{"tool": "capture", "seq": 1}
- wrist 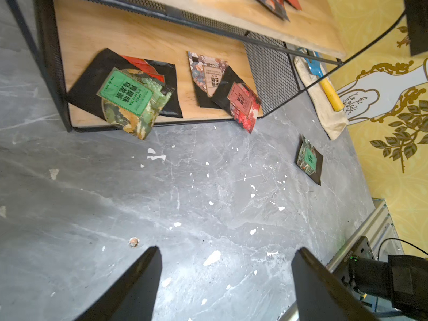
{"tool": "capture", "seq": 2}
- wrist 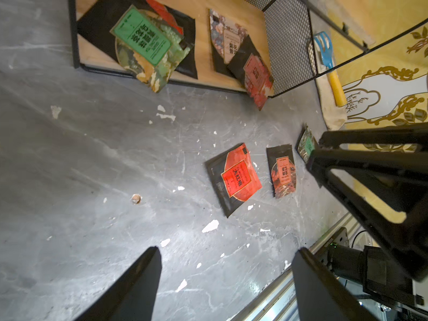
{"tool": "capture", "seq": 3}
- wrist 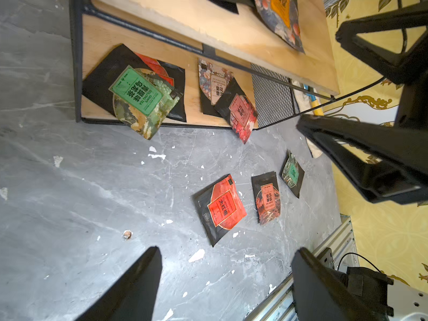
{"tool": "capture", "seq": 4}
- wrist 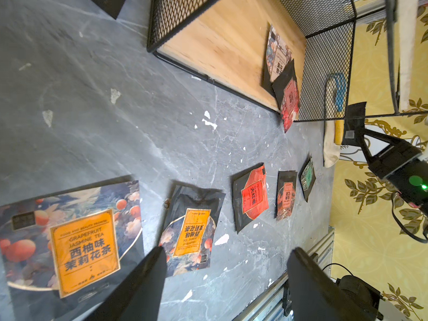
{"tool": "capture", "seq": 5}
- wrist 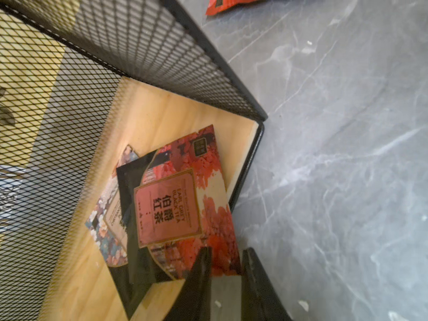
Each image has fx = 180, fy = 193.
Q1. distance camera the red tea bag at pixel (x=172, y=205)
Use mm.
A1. approx. 112 millimetres

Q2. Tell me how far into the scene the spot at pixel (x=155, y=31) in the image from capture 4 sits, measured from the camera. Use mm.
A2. approx. 149 millimetres

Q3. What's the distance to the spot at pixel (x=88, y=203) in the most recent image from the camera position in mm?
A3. approx. 180 millimetres

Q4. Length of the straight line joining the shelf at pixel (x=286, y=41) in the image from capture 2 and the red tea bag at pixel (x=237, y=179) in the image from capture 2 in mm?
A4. approx. 240 millimetres

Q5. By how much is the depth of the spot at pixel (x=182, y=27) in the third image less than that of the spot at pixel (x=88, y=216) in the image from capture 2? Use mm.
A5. 75 millimetres

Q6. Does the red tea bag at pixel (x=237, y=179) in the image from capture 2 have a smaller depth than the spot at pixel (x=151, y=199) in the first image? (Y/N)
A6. N

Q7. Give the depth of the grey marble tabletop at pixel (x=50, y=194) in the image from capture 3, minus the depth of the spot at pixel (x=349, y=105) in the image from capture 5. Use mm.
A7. 98 millimetres

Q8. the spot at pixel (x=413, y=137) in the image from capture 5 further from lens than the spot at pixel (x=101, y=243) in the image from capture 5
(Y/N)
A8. N

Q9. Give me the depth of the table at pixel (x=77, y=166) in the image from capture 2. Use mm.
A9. approx. 174 millimetres

